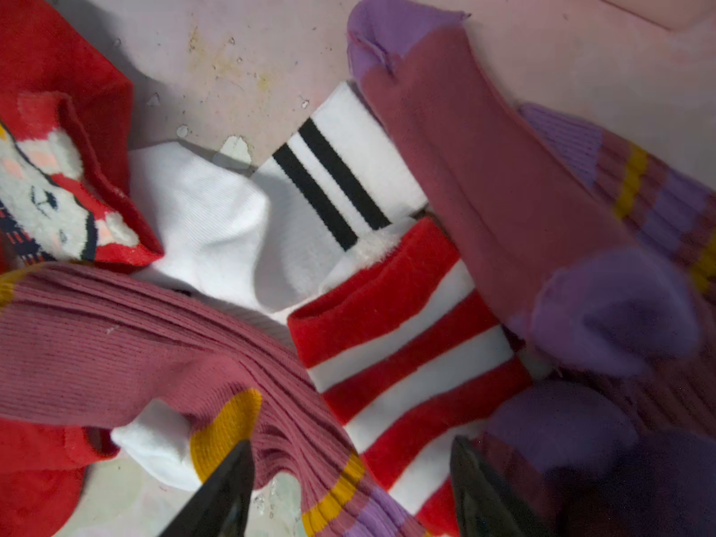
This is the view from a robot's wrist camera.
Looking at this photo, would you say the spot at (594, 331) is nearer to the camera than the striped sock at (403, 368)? yes
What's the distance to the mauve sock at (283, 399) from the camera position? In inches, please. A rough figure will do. 6
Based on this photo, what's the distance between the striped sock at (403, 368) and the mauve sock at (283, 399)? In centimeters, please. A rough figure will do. 6
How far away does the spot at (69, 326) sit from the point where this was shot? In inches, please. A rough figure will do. 5
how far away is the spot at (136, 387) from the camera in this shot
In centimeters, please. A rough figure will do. 13
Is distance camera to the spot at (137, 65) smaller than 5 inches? no
